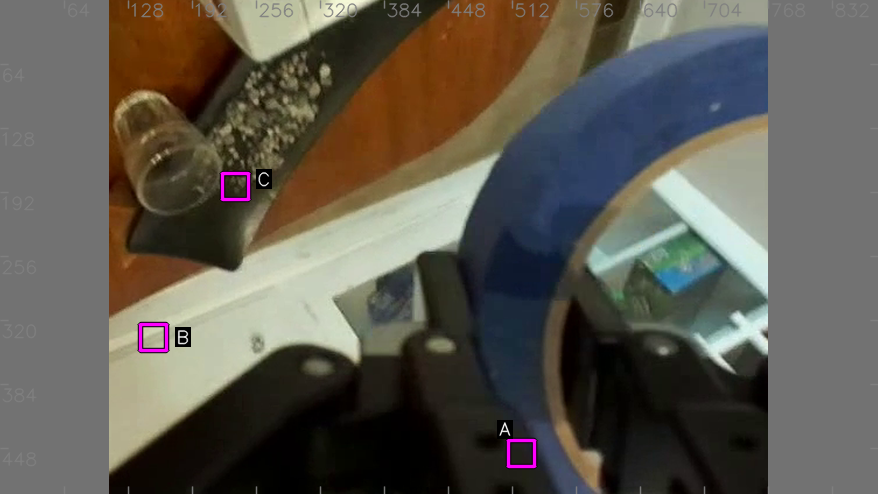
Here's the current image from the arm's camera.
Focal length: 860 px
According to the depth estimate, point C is 587 millimeters from the camera.
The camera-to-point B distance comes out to 1828 millimeters.
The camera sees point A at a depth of 97 millimeters.
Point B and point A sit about 1852 millimeters from each other.
